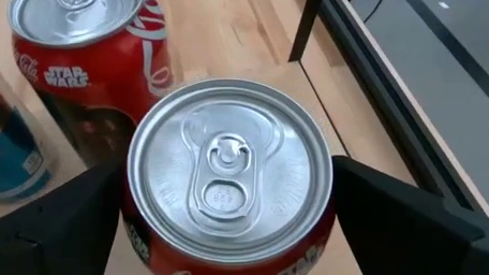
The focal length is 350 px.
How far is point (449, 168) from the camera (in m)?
0.250
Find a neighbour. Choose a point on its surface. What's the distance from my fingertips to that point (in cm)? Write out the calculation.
Where the fingertips would meet: at (230, 169), depth ≈ 10.9 cm
Neighbour: at (88, 54), depth ≈ 12.9 cm
Forward = object depth - fingertip depth = 12.9 - 10.9 = 2.0 cm
Right of the fingertips ≈ -5.0 cm
Down from the fingertips ≈ -3.9 cm
Distance = sqrt(forward^2 + right^2 + down^2) = sqrt(2.0^2 + (-5.0)^2 + (-3.9)^2) = 6.6 cm
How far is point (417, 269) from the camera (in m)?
0.069
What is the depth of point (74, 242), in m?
0.073
